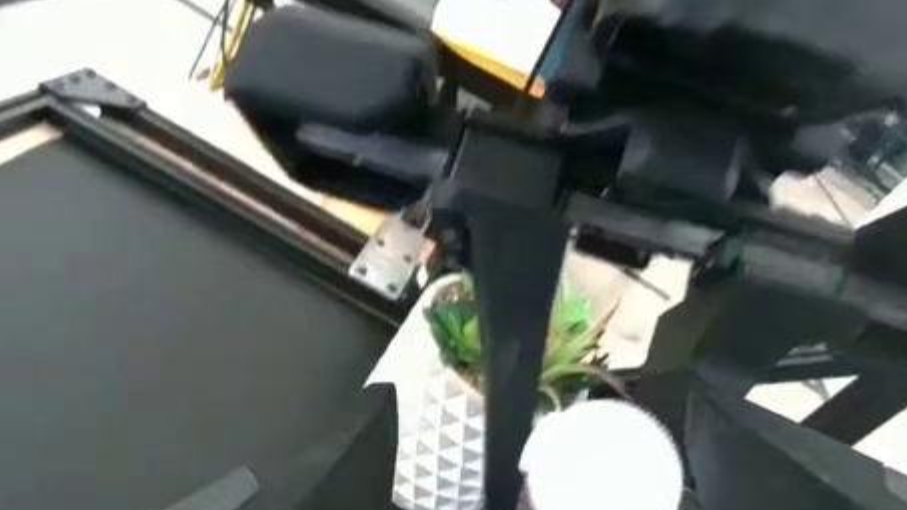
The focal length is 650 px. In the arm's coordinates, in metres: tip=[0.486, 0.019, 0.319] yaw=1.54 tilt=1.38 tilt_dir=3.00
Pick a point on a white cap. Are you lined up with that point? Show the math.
White cap: pixel (603, 455)
Going straight down, the gripper lands at: (535, 423)
Error right in the image ≈ 0.011 m
Error up in the image ≈ -0.004 m
Image right, in the arm's axes = (cos(yaw), sin(yaw)) = (cos(1.54), sin(1.54)) = (0.031, 1.000)
Image up, in the arm's axes = (-sin(yaw), cos(yaw)) = (-1.000, 0.031)
Move = error right × image right + error up × image up = 0.011 × (0.031, 1.000) + (-0.004) × (-1.000, 0.031) = (0.004, 0.011) m
Goal = tip + move = (0.486, 0.019) + (0.004, 0.011) = (0.490, 0.030) m
Length of the move = √(0.004² + 0.011²) = 0.012 m
Lined up (within 0.02 m)? 0.012 < 0.02, so yes
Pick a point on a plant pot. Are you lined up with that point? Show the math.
Plant pot: pixel (437, 489)
Going straight down, the gripper lands at: (535, 423)
Error right in the image ≈ 0.094 m, ignoring height (the point only appears left of the landing spot because of the viewpoint)
Error up in the image ≈ 0.210 m, ignoring height (the point only appears below the landing spot because of the viewpoint)
Image right, in the arm's axes = (cos(yaw), sin(yaw)) = (cos(1.54), sin(1.54)) = (0.031, 1.000)
Image up, in the arm's axes = (-sin(yaw), cos(yaw)) = (-1.000, 0.031)
Move = error right × image right + error up × image up = 0.094 × (0.031, 1.000) + 0.210 × (-1.000, 0.031) = (-0.207, 0.101) m
Goal = tip + move = (0.486, 0.019) + (-0.207, 0.101) = (0.279, 0.120) m
Length of the move = √((-0.207)² + 0.101²) = 0.230 m
Lined up (within 0.02 m)? 0.230 ≥ 0.02, so no
